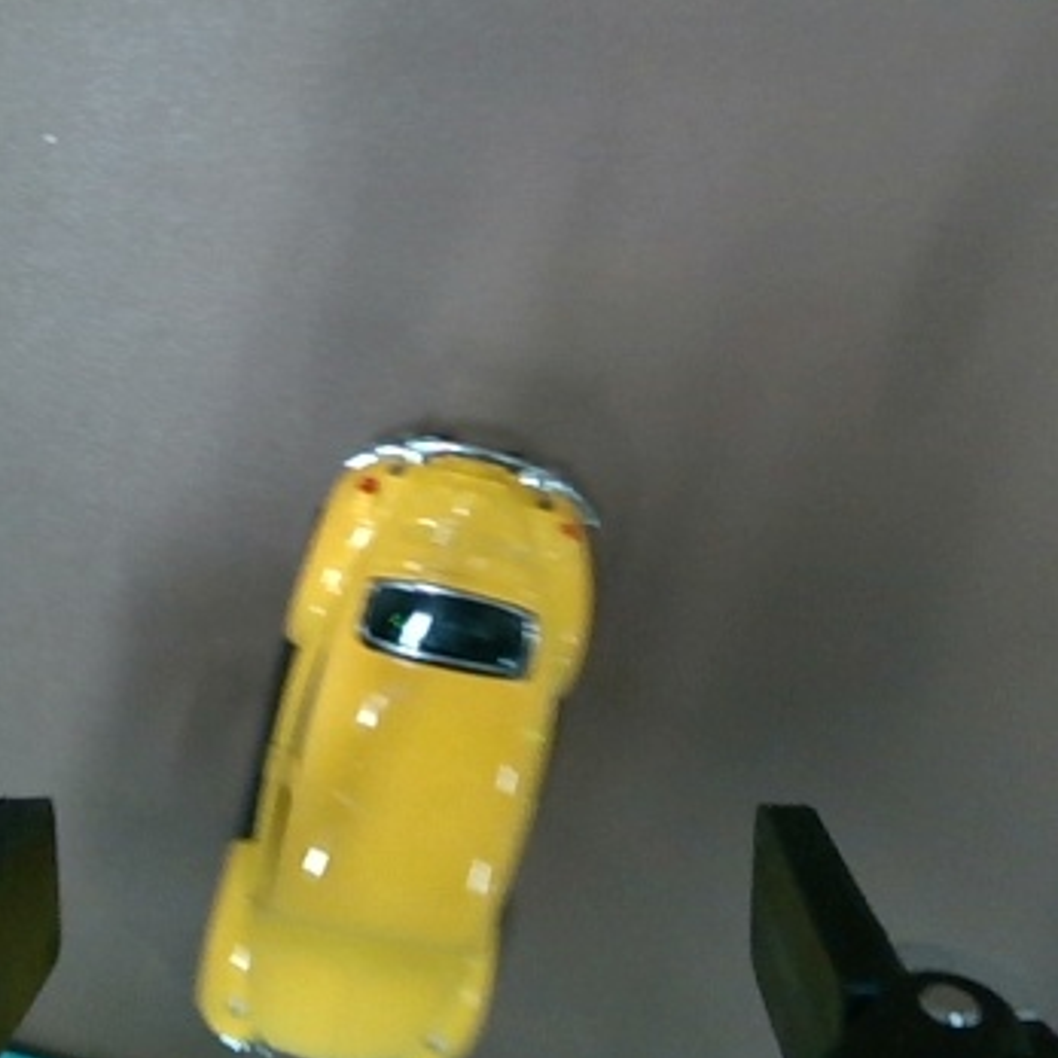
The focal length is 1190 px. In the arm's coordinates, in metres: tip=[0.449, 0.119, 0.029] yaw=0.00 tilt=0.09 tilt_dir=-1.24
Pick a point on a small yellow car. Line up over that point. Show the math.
Small yellow car: at (437, 620)
Going straight down, the gripper lands at: (412, 807)
Gap right in the image ~ 0.004 m
Gap up in the image ~ 0.028 m
Image right, in the arm's axes = (cos(yaw), sin(yaw)) = (cos(0.00), sin(0.00)) = (1.000, 0.000)
Image up, in the arm's axes = (-sin(yaw), cos(yaw)) = (0.000, 1.000)
Move = gap right * image right + gap up * image up = 0.004 * (1.000, 0.000) + 0.028 * (0.000, 1.000) = (0.004, 0.028) m
Target = tip + move = (0.449, 0.119) + (0.004, 0.028) = (0.453, 0.147) m
Distance to move = sqrt(0.004**2 + 0.028**2) = 0.028 m
Lined up before the move (within 0.02 m)? 0.028 >= 0.02, so no
